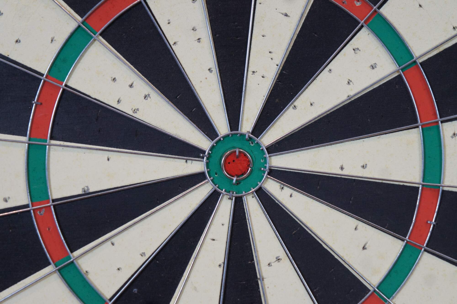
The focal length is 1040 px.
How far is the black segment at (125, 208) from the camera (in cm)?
53.5
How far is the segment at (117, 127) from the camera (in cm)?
53.4
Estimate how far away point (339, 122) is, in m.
0.534
